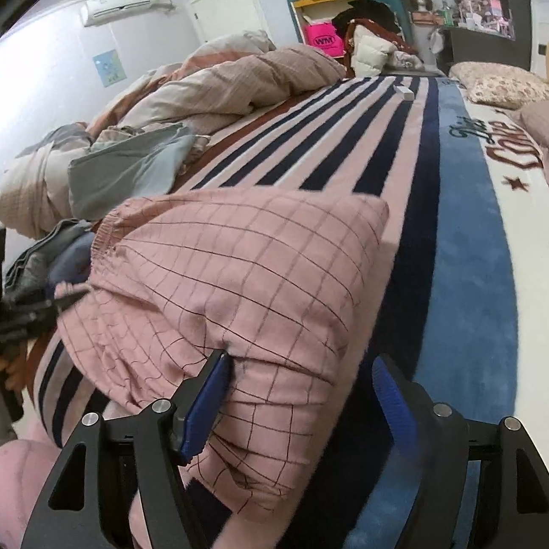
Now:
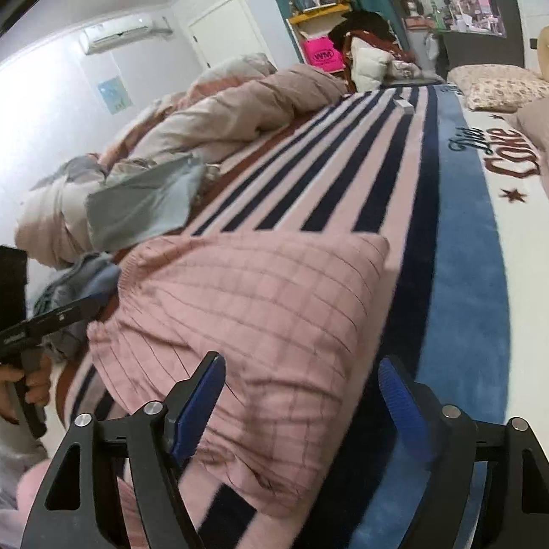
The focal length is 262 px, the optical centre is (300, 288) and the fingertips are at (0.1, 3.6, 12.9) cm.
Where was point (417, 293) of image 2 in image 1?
[418, 271]
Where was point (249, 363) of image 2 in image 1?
[225, 335]
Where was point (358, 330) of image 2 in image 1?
[354, 302]
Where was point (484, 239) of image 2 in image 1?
[487, 221]
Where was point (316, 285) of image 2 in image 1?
[307, 246]
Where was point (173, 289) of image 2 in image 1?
[147, 250]
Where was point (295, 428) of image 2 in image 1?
[277, 415]
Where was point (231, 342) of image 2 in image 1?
[206, 310]
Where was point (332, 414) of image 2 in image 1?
[322, 399]
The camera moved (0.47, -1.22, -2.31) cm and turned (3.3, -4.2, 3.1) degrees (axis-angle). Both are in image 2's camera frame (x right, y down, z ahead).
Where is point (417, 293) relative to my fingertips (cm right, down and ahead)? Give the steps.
In image 1: (418, 271)
Lens distortion: small
With the camera's turn undone = (418, 271) rotated by (-3.3, 4.2, -3.1) degrees = (441, 279)
Disparity in x = 441 − 417 = 24 px
Pixels from centre = 441 − 300 = 141 px
Depth = (focal length × move right − pixels from centre × move ahead) ÷ disparity = (262 × 0.47 − 141 × (-2.31)) ÷ 24 = (123.14 − (-325.71)) ÷ 24 = 448.85 ÷ 24 = 18.7 cm
Right of the camera ≈ 9.1 cm
Down from the camera ≈ 0.4 cm
From the fingertips = (right, down, depth) − fingertips = (9.1, 0.4, 18.7) − (0.1, 3.6, 12.9) = (9.0, -3.2, 5.8) cm
Between the fingers? no
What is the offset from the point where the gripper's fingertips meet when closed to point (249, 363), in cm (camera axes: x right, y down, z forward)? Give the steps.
In image 1: (225, 335)
Lens distortion: too large to triangulate
Depth by eye ≈ 13.3 cm
Right of the camera ≈ -2.7 cm
Down from the camera ≈ 4.0 cm
From the fingertips = (right, down, depth) − fingertips = (-2.7, 4.0, 13.3) − (0.1, 3.6, 12.9) = (-2.8, 0.4, 0.4) cm
Between the fingers? maybe
